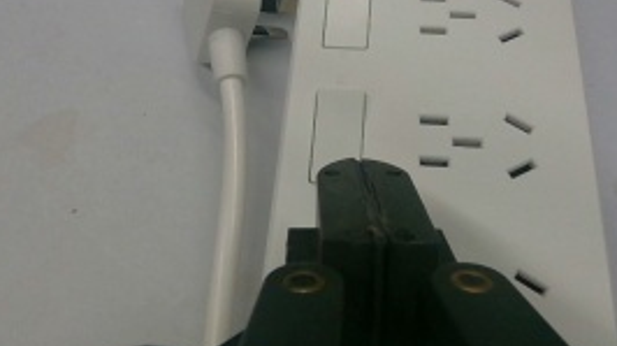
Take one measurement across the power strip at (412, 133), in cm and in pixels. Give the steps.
True size ≈ 8.3 cm
Endpoints: (283, 129), (587, 139)
Size in the image = √((587 − 283)² + (139 − 129)²) = 304 px
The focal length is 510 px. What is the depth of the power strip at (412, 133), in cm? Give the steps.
Depth = focal length × true size / size in the image = 510 × 8.3 / 304 = 13.9 cm
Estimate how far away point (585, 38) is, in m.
0.179
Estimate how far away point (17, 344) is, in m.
0.146
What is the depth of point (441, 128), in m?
0.139
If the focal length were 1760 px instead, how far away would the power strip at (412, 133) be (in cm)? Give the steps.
Depth = focal length × true size / size in the image = 1760 × 8.3 / 304 = 48.1 cm
